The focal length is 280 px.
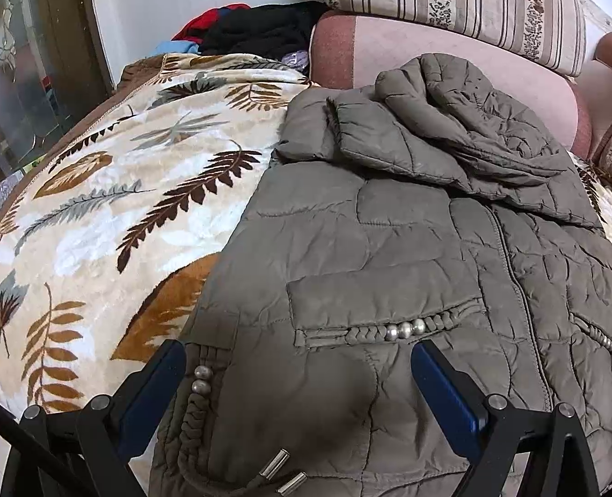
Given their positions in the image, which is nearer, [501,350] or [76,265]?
[501,350]

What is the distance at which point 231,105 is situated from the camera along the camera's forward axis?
472 millimetres

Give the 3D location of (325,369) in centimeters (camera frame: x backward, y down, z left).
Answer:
(-15.5, 7.1, -1.2)

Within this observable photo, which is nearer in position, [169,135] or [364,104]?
[364,104]

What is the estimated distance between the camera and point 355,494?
0.108 metres

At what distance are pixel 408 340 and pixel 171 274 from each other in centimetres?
19.9

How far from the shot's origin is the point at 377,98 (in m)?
0.321

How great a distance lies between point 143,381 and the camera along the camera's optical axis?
0.074m

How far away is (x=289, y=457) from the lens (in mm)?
118

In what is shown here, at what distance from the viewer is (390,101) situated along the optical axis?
0.295 meters

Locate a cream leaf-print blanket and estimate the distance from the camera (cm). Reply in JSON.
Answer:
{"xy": [119, 213], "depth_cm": 27.7}

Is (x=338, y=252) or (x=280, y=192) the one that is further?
(x=280, y=192)

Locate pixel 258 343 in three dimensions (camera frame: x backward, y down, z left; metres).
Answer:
(-0.163, 0.058, 0.029)

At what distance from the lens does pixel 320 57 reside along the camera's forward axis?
0.548 metres

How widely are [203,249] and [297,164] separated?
131mm

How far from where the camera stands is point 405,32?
1.535ft

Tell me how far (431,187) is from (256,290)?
0.681ft

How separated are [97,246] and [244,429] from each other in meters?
0.250
